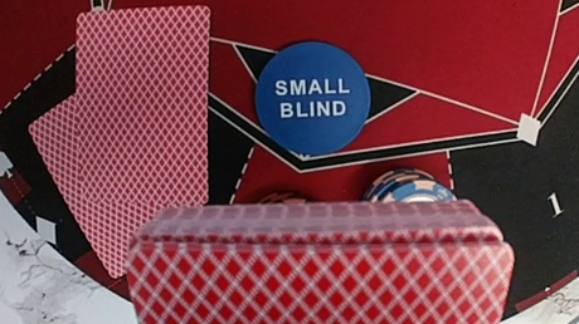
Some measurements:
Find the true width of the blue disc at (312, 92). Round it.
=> My estimate is 5 cm.
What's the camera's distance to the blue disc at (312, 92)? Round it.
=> Somewhere near 17 cm.
